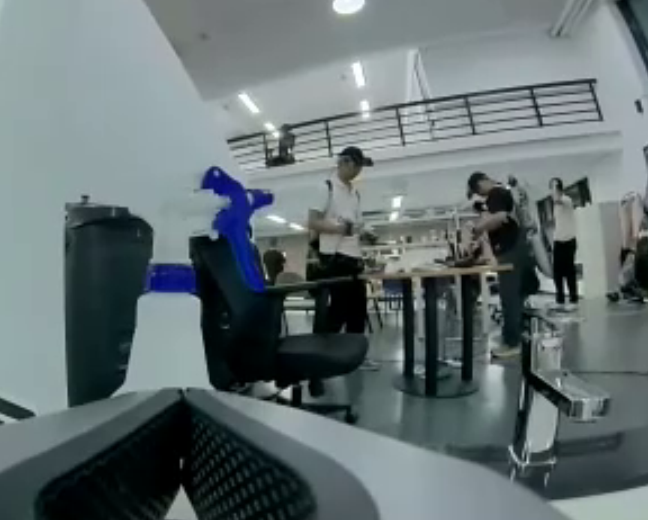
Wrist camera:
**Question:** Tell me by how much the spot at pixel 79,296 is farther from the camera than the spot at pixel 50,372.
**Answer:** approximately 37 cm

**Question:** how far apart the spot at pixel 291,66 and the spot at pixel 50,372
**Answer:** approximately 733 cm

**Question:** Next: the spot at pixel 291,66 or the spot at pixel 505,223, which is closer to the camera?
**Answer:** the spot at pixel 505,223

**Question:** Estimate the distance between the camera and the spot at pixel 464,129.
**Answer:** approximately 576 cm

